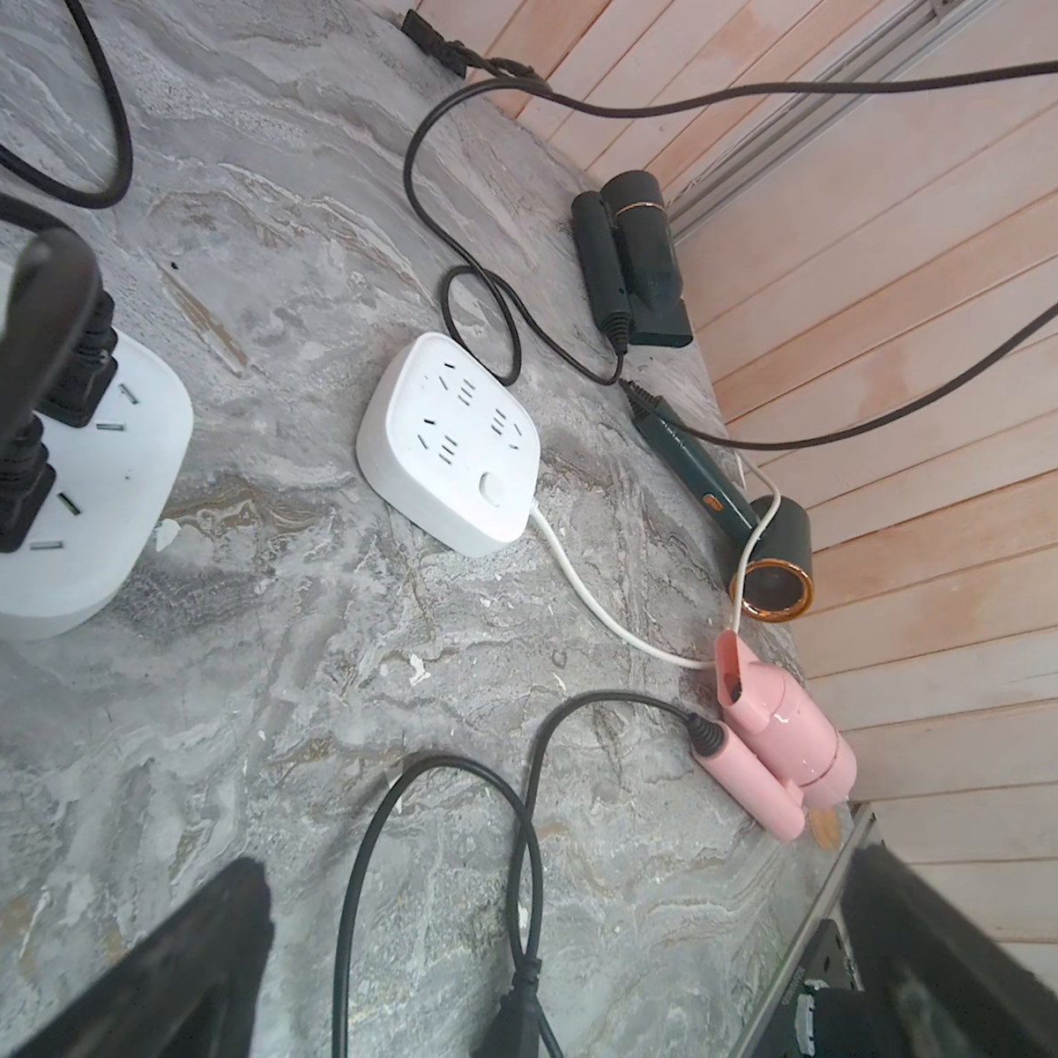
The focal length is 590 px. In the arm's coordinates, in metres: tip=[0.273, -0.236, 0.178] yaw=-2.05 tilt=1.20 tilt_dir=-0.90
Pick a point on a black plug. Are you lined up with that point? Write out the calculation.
Black plug: at (517, 1016)
Going straight down, the gripper lands at: (192, 902)
Gap right in the picture ≈ 0.132 m
Gap up in the picture ≈ -0.035 m
Picture right, in the arm's axes = (cos(yaw), sin(yaw)) = (cos(-2.05), sin(-2.05)) = (-0.461, -0.887)
Picture up, in the arm's axes = (-sin(yaw), cos(yaw)) = (0.887, -0.461)
Move = gap right × picture right + gap up × picture up = 0.132 × (-0.461, -0.887) + (-0.035) × (0.887, -0.461) = (-0.092, -0.101) m
Goal = tip + move = (0.273, -0.236) + (-0.092, -0.101) = (0.181, -0.337) m
Distance to move = √((-0.092)² + (-0.101)²) = 0.137 m
Lined up (within 0.02 m)? 0.137 ≥ 0.02, so no
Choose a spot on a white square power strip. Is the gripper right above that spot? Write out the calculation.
White square power strip: at (447, 438)
Going straight down, the gripper lands at: (192, 902)
Gap right in the picture ≈ 0.051 m
Gap up in the picture ≈ 0.191 m
Picture right, in the arm's axes = (cos(yaw), sin(yaw)) = (cos(-2.05), sin(-2.05)) = (-0.461, -0.887)
Picture up, in the arm's axes = (-sin(yaw), cos(yaw)) = (0.887, -0.461)
Move = gap right × picture right + gap up × picture up = 0.051 × (-0.461, -0.887) + 0.191 × (0.887, -0.461) = (0.146, -0.133) m
Goal = tip + move = (0.273, -0.236) + (0.146, -0.133) = (0.419, -0.369) m
Distance to move = √(0.146² + (-0.133)²) = 0.197 m
Lined up (within 0.02 m)? 0.197 ≥ 0.02, so no
